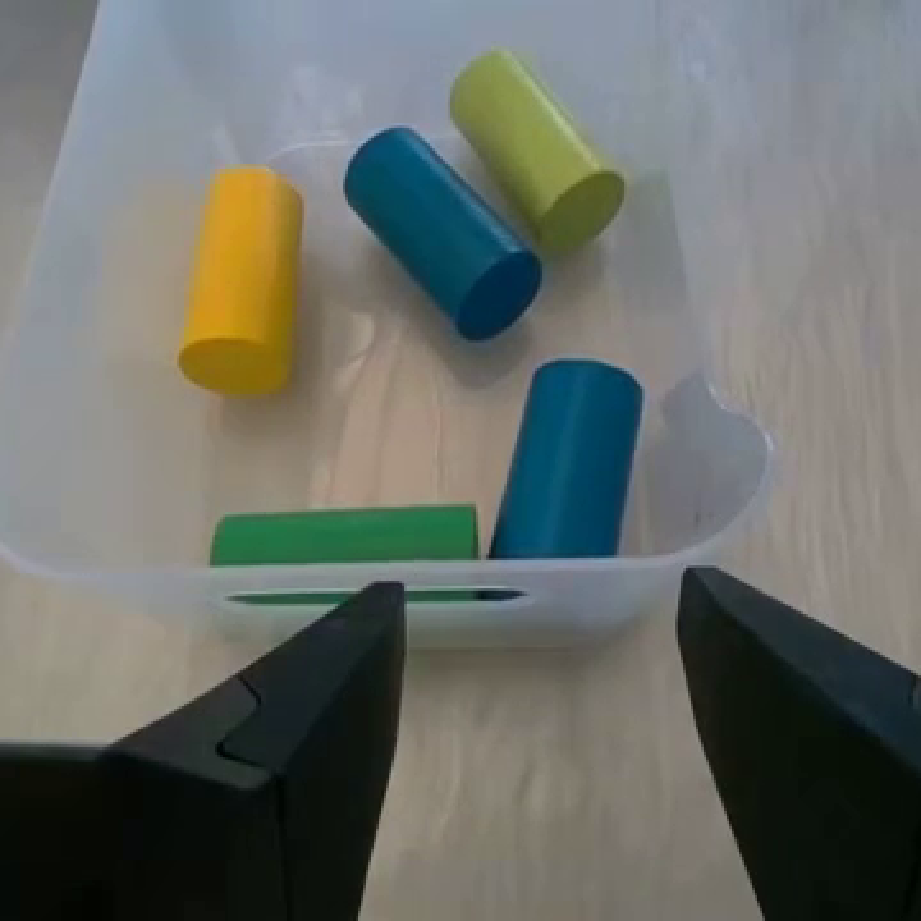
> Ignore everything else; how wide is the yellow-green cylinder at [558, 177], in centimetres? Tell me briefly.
To fit around the yellow-green cylinder at [558, 177], the fingers should spread 2.7 centimetres.
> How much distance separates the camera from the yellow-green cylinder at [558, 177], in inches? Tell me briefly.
Along the camera's viewing axis, the yellow-green cylinder at [558, 177] is 8.9 inches out.
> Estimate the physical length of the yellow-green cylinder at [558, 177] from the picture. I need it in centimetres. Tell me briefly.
Measured along its longest side, the yellow-green cylinder at [558, 177] is about 6.5 centimetres.
